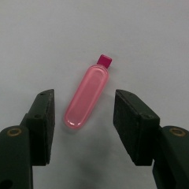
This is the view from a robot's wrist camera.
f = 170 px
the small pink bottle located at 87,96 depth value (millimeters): 115
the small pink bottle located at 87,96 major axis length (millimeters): 53
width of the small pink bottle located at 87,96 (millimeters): 15
